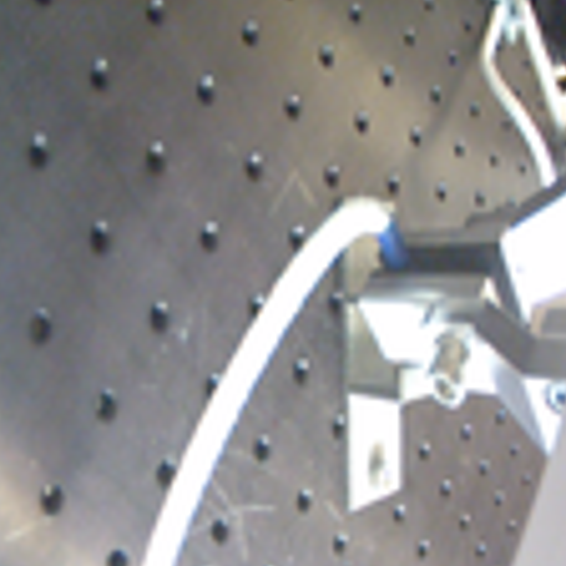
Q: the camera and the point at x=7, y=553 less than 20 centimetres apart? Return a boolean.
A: True
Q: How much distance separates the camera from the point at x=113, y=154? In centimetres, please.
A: 14 centimetres
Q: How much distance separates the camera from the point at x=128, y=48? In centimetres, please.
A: 15 centimetres
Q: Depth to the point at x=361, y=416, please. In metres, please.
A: 0.20 metres
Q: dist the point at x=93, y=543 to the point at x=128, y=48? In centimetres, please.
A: 11 centimetres
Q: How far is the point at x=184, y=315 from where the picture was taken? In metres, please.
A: 0.15 metres
